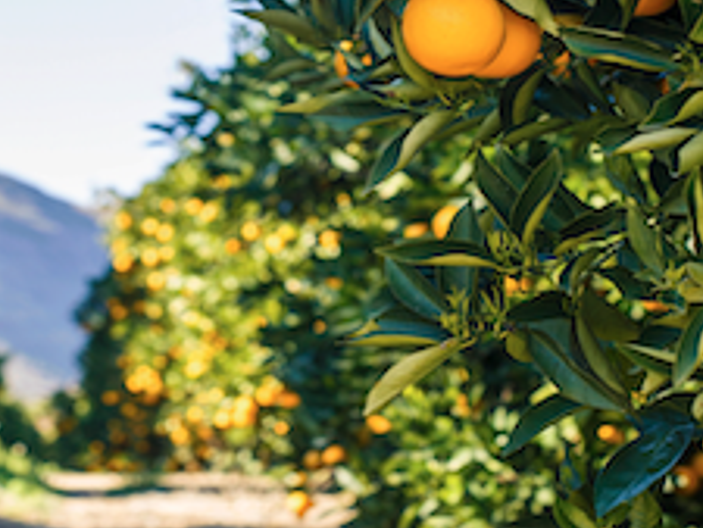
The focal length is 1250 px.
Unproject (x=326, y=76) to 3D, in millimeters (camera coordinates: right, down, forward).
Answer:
(-44, -298, 2045)

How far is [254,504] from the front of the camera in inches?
494

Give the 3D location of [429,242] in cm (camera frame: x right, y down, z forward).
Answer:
(8, -2, 147)

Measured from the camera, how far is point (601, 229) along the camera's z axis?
57.6 inches

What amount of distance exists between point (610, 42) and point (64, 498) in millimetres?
12867

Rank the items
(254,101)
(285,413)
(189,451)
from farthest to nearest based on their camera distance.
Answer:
1. (189,451)
2. (285,413)
3. (254,101)

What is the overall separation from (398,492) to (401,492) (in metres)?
0.01

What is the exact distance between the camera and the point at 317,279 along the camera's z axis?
524 centimetres

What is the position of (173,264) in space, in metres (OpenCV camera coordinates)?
(-1.40, 0.00, 9.81)

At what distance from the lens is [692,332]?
1291 millimetres

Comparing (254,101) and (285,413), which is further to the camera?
(285,413)

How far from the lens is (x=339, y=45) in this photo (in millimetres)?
1796

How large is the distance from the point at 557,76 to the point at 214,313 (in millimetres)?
6753

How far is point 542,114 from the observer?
1.66 meters

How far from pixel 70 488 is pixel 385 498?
11.0m

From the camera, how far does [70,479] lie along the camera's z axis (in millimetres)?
17039

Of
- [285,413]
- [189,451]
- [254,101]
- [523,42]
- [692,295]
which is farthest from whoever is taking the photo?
[189,451]

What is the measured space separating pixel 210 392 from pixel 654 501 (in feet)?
23.4

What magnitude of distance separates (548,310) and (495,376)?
2932mm

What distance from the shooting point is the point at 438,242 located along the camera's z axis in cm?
147

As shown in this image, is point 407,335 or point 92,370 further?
point 92,370

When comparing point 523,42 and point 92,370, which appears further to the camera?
point 92,370

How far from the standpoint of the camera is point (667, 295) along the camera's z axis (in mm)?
1446
